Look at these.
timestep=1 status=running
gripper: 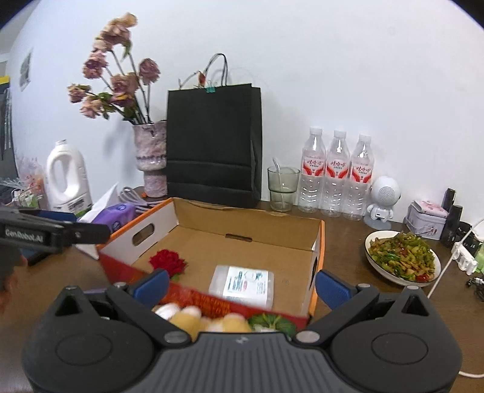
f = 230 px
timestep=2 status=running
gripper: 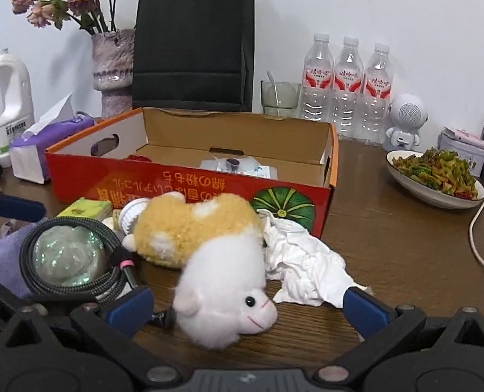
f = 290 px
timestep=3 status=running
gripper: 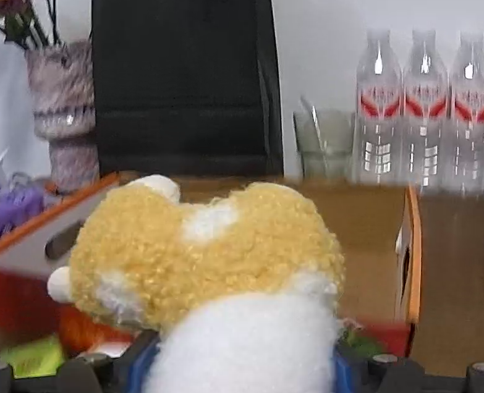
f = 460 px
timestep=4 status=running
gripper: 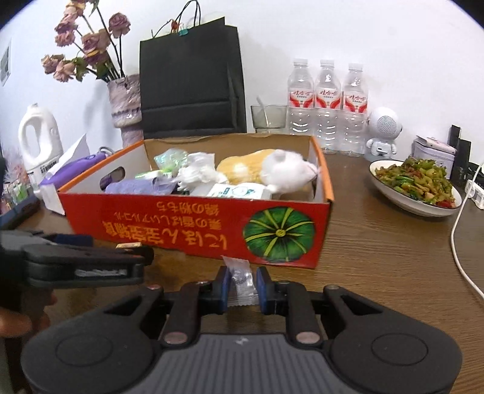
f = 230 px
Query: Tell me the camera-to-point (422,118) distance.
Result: 39.5 centimetres
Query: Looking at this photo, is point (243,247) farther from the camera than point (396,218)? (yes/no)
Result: No
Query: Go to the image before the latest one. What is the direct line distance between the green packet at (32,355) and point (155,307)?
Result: 22.0 centimetres
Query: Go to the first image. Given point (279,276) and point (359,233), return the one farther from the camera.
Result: Point (359,233)
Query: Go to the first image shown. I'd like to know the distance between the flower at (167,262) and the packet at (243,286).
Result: 14.3 centimetres
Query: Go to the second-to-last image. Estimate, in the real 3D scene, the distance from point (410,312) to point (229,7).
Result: 45.1 centimetres
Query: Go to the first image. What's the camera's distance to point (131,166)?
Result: 83.2 centimetres
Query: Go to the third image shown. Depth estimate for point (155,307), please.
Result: 13.1 centimetres
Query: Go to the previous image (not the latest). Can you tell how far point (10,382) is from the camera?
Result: 7.8 centimetres
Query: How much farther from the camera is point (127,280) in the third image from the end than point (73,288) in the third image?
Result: 4.4 centimetres
